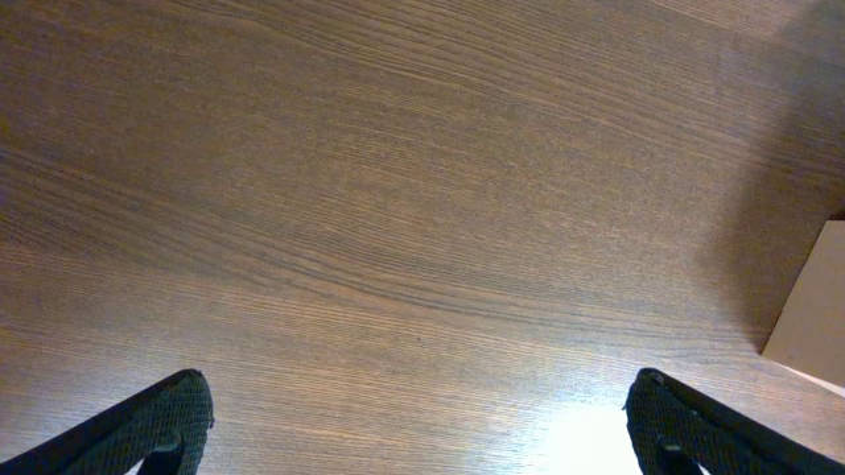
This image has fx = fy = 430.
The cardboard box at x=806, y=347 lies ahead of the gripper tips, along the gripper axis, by 20.9 centimeters.
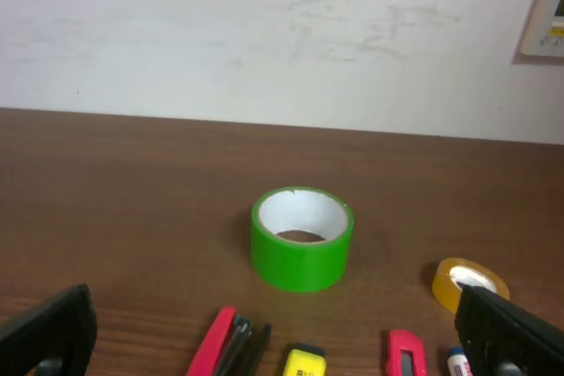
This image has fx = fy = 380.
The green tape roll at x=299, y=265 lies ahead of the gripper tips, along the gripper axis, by 17.1 centimeters.
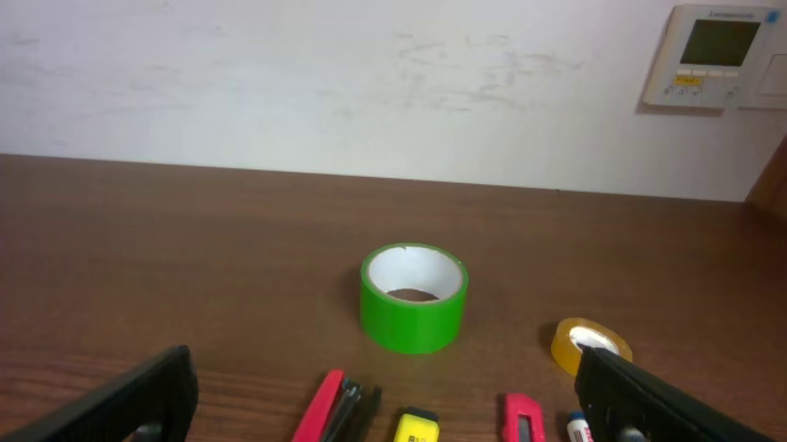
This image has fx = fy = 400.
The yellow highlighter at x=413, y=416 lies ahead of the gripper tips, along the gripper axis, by 10.9 centimeters.
